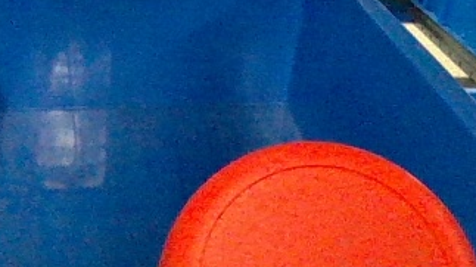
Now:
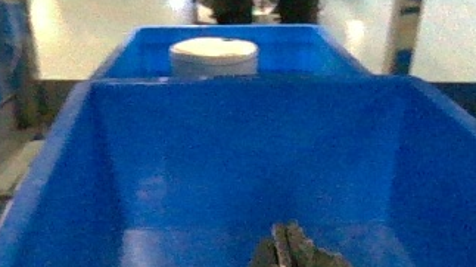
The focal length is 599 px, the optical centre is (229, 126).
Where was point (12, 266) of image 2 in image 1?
out of view
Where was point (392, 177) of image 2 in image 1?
[294, 58]
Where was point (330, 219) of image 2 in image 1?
[229, 100]
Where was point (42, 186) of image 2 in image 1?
out of view
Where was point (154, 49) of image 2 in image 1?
out of view
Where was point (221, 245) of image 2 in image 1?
[109, 127]
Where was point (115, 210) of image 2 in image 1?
out of view
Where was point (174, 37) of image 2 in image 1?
out of view
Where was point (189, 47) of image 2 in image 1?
out of view
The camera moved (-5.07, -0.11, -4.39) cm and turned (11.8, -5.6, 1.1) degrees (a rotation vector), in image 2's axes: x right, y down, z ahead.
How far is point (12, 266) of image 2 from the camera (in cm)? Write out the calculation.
Same point in image 1: out of view, so can't triangulate
Estimated depth ≈ 30.8 cm
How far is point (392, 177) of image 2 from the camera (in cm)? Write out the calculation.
Same point in image 1: (294, 58)
Lens distortion: small
Without the rotation = (294, 58) rotated by (-11.8, 5.6, -1.1) degrees = (354, 180)
Parallax in x = 354 - 392 = -38 px
Pixels from centre = 354 - 229 = 125 px
Depth = (focal length * move right - pixels from centre * move ahead) / parallax = (599 * (-5.07) - 125 * (-4.39)) / (-38) = (-3036.93 - (-548.75)) / (-38) = -2488.18 / (-38) = 65.5 cm
